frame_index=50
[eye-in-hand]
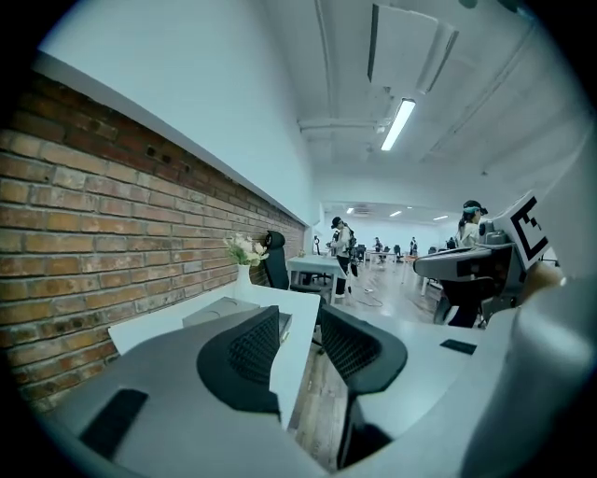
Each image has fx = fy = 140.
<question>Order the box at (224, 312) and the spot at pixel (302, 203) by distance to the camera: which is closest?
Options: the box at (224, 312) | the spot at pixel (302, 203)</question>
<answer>the box at (224, 312)</answer>
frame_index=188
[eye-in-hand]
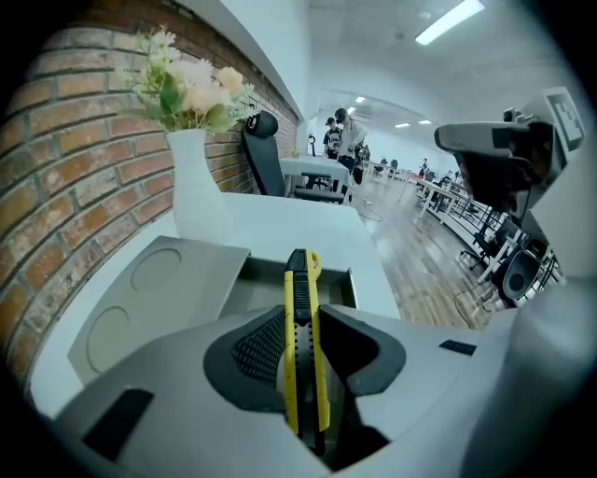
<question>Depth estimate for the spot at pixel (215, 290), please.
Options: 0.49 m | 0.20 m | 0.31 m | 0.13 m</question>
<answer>0.13 m</answer>
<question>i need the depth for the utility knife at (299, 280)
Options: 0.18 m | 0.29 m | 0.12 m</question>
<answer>0.12 m</answer>
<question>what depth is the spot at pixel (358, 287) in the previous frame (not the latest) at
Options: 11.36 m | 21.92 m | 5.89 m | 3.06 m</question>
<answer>3.06 m</answer>
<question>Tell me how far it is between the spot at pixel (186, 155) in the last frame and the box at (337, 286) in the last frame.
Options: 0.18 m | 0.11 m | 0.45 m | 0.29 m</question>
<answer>0.29 m</answer>
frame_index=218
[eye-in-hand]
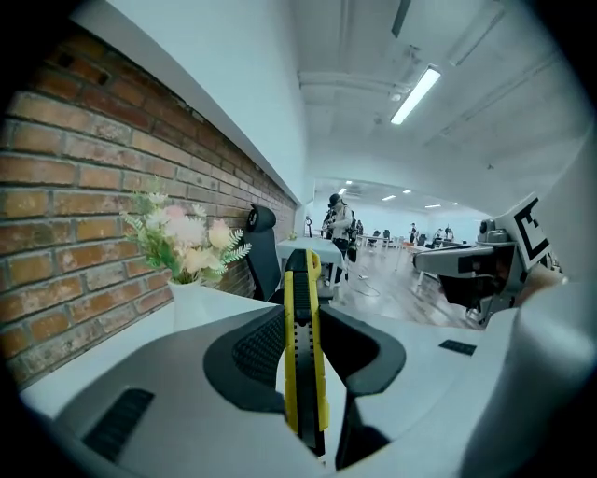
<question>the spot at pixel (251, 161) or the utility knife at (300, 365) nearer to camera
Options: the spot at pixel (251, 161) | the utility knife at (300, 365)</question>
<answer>the utility knife at (300, 365)</answer>
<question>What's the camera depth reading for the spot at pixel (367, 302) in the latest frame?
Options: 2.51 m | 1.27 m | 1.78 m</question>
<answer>1.78 m</answer>
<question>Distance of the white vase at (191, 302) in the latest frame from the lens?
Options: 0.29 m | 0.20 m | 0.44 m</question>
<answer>0.20 m</answer>
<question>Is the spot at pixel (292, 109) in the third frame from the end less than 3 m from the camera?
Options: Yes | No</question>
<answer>Yes</answer>
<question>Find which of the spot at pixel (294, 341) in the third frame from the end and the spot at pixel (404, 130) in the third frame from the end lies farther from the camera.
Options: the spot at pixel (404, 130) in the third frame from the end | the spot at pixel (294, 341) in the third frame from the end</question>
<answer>the spot at pixel (404, 130) in the third frame from the end</answer>
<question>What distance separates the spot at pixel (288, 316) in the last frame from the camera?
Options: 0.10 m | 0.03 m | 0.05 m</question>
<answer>0.10 m</answer>
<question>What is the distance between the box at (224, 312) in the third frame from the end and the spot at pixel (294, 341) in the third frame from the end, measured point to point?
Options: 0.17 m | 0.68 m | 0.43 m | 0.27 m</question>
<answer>0.27 m</answer>
